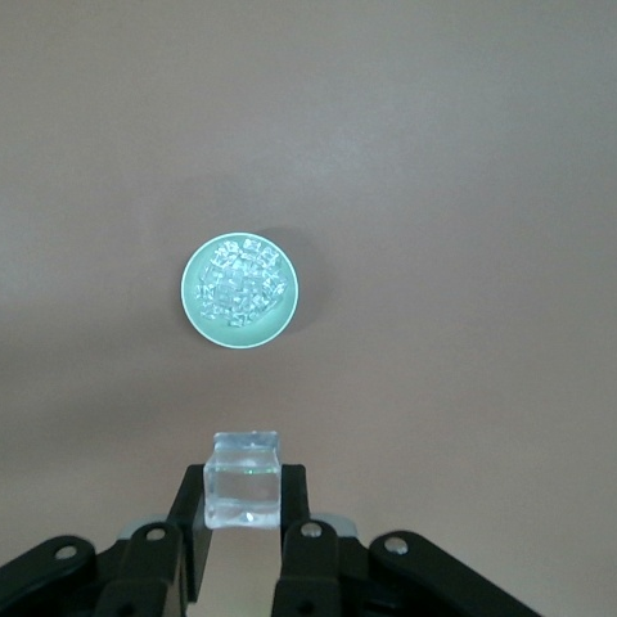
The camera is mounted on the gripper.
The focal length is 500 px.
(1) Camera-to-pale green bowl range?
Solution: Approx. 59.8 centimeters.
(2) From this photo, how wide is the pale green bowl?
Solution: Approx. 13.5 centimeters.
